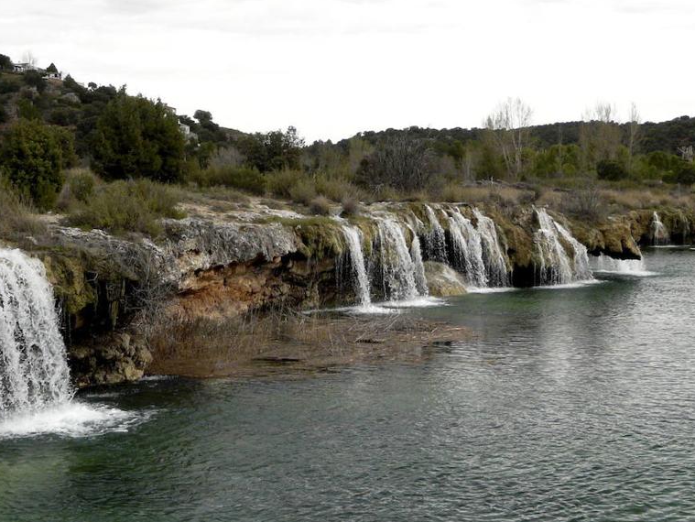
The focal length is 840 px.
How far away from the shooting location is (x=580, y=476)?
10.8 metres

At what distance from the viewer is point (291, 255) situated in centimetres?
2341

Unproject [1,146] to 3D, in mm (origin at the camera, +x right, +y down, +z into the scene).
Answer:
(-9806, -3246, 23906)

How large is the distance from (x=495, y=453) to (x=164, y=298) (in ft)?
30.7

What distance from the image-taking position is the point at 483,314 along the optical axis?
78.0 ft

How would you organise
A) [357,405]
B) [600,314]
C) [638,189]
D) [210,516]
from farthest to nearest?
[638,189] → [600,314] → [357,405] → [210,516]

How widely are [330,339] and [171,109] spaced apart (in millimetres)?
18263

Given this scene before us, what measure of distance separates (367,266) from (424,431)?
13245 millimetres

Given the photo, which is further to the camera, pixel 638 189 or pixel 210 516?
pixel 638 189

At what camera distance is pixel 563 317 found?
23430 millimetres

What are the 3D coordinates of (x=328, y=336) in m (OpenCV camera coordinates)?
(-0.45, 1.77, 19.97)

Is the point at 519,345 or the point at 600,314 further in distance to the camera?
the point at 600,314

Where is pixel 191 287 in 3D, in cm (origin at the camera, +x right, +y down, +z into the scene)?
(-379, 62, 2064)

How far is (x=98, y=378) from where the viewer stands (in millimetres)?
16262

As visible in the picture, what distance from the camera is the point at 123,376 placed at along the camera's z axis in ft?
54.1

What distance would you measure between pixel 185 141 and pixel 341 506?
24.7m

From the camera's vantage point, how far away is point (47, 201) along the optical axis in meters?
21.1

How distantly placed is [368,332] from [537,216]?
46.7 ft

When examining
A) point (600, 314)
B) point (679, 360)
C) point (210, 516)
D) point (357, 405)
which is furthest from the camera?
point (600, 314)

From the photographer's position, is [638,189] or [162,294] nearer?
[162,294]

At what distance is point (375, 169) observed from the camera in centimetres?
3914

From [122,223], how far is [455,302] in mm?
11028

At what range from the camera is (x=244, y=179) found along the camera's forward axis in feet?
104
